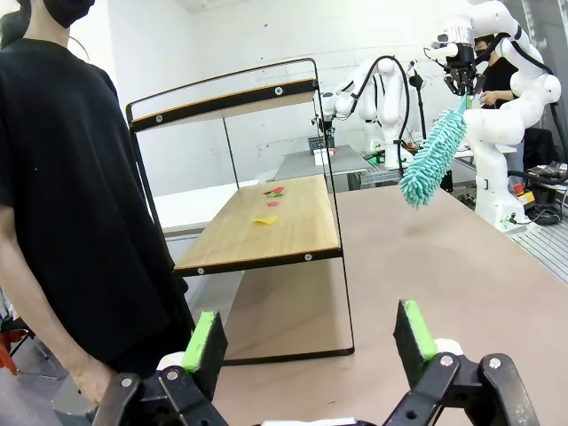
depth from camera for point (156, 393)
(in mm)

Looks like 88 millimeters.

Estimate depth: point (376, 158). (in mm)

Roughly 2265 millimeters from the viewpoint.

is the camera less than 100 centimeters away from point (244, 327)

yes

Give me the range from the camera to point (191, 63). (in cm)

Close to 289.5 centimeters.

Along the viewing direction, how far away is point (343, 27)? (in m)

The camera is 2.990 meters from point (343, 27).

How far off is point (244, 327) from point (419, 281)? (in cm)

roughly 30.8 centimeters

